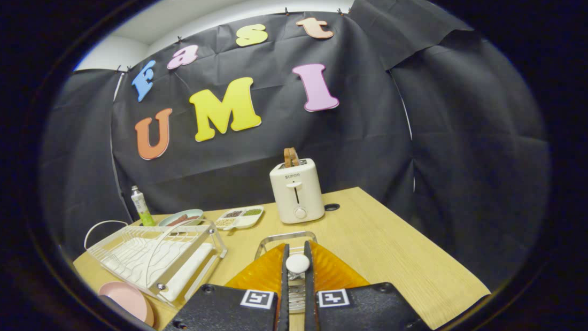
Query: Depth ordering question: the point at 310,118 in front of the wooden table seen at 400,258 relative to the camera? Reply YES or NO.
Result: NO
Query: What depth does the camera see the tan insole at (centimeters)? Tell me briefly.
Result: I can't see the tan insole here.
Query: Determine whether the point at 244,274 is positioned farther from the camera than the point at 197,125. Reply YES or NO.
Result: NO
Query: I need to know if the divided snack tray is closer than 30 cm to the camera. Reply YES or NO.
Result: NO
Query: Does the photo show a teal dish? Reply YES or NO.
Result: YES
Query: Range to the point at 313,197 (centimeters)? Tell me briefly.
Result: Roughly 42.0 cm.
